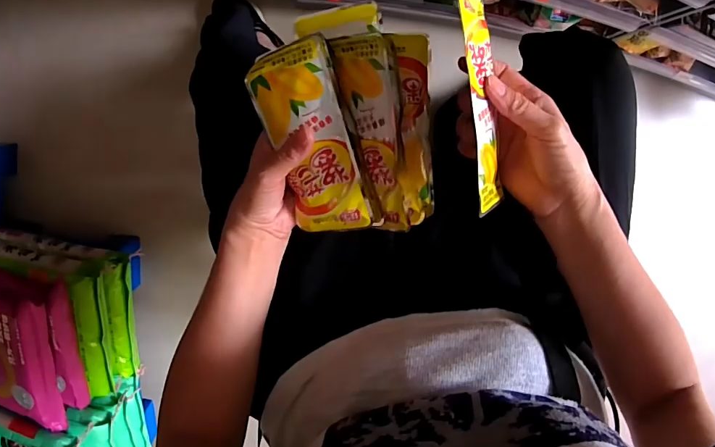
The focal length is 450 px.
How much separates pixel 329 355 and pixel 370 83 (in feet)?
0.718

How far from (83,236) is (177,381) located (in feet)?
2.631

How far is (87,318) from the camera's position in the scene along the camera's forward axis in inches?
28.44

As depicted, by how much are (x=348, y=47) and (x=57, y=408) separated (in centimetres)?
81.6

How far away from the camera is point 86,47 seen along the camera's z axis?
85.1cm

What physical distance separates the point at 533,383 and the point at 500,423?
0.086 m

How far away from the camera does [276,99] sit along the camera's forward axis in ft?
1.099

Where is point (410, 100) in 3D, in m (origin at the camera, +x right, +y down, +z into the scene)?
(0.043, -0.098, 0.347)

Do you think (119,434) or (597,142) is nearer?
(597,142)

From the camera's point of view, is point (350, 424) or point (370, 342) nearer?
point (350, 424)

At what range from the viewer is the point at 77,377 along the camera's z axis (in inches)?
27.36

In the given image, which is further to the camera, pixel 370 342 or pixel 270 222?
pixel 270 222

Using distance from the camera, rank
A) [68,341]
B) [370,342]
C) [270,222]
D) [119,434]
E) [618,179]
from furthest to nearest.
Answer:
[119,434]
[68,341]
[618,179]
[270,222]
[370,342]

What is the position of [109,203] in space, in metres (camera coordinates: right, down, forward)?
(-0.596, -0.046, 0.959)

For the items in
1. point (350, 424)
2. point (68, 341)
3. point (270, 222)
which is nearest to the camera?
point (350, 424)

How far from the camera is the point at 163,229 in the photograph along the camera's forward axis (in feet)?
3.207

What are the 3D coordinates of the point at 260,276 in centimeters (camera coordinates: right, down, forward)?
(-8.4, 4.6, 38.2)

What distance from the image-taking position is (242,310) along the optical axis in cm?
36.0

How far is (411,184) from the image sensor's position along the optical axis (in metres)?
0.359

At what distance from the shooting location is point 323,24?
338 millimetres

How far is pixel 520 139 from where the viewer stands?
0.330 meters

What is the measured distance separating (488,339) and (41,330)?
0.717m

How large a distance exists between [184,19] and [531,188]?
0.834m
